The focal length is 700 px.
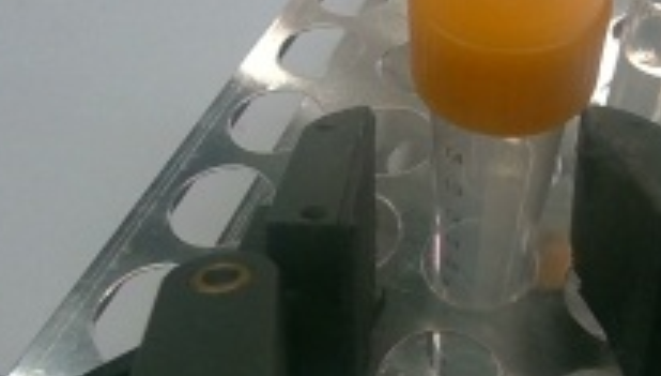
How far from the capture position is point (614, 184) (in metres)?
0.080

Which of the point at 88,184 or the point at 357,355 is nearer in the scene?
the point at 357,355

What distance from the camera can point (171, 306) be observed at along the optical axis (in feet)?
0.230

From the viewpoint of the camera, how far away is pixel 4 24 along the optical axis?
12.29 inches

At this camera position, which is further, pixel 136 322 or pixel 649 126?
pixel 136 322

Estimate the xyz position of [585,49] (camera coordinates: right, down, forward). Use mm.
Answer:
(24, -13, 63)

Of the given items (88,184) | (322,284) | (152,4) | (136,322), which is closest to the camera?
(322,284)

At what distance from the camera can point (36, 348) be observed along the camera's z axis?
0.331ft

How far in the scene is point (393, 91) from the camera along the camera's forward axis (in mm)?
145

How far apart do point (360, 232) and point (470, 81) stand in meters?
0.023

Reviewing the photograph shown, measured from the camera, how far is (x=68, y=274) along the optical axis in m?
0.219

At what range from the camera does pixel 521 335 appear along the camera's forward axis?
0.340 ft

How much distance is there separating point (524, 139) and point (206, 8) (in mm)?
260

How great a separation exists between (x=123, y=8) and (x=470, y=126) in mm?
276

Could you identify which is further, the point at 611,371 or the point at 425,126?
the point at 425,126

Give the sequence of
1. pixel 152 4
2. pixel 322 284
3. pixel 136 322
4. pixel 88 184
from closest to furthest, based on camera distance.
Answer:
pixel 322 284
pixel 136 322
pixel 88 184
pixel 152 4

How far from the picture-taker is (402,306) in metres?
0.111

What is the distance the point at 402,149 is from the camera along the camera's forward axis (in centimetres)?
12.5

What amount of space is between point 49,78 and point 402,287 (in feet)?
0.705

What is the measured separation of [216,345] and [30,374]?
0.152 ft

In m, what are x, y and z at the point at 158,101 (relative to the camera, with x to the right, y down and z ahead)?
(-0.062, -0.032, 0.268)

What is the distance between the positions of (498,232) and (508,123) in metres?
0.020

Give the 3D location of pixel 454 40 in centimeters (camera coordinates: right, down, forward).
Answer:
(1.2, -1.4, 6.5)
